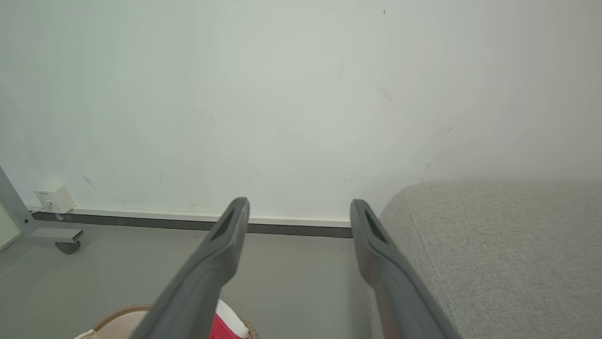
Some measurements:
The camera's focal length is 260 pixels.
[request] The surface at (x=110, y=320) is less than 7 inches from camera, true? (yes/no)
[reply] no
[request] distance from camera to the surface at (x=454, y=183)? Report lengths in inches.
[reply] Maybe 16.1 inches.
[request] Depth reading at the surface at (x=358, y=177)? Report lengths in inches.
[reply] Maybe 27.7 inches.
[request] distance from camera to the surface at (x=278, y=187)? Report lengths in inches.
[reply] I'd estimate 29.5 inches.
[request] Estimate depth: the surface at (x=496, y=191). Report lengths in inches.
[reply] It's 14.2 inches away.
